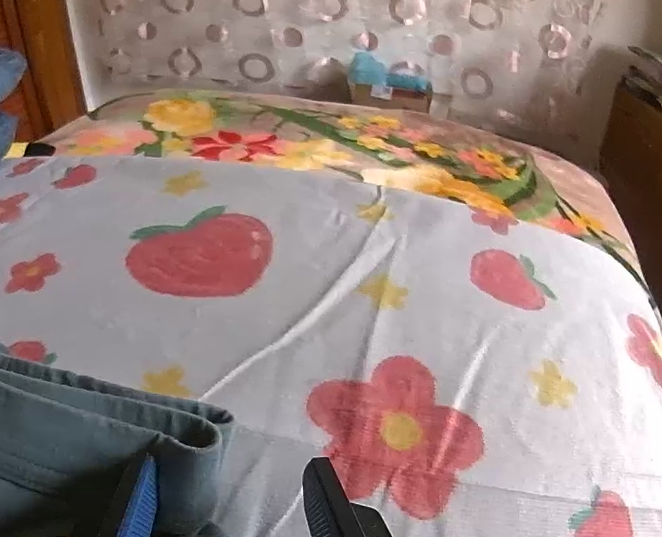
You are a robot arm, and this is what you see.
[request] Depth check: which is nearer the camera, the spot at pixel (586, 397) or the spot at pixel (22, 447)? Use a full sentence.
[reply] For the spot at pixel (586, 397) versus the spot at pixel (22, 447), closer to the camera is the spot at pixel (22, 447).
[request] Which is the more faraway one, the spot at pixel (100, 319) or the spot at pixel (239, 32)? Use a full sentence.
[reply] Between the spot at pixel (239, 32) and the spot at pixel (100, 319), the one that lies farther from the camera is the spot at pixel (239, 32).
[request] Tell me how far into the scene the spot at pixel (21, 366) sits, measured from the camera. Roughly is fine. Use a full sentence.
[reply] Relative to the camera, the spot at pixel (21, 366) sits at a depth of 0.12 m.
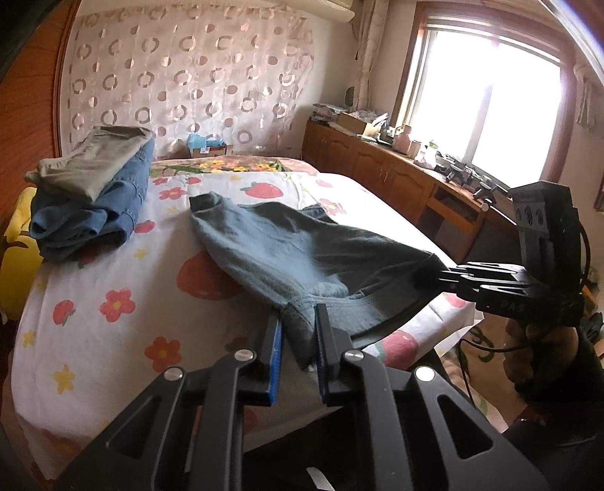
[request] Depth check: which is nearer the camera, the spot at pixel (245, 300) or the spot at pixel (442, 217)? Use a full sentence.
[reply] For the spot at pixel (245, 300) versus the spot at pixel (442, 217), closer to the camera is the spot at pixel (245, 300).
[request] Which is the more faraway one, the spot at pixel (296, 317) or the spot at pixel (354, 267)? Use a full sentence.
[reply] Between the spot at pixel (354, 267) and the spot at pixel (296, 317), the one that lies farther from the camera is the spot at pixel (354, 267).
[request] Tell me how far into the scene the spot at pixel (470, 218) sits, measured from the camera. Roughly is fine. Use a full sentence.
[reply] Relative to the camera, the spot at pixel (470, 218) sits at a depth of 1.05 m.
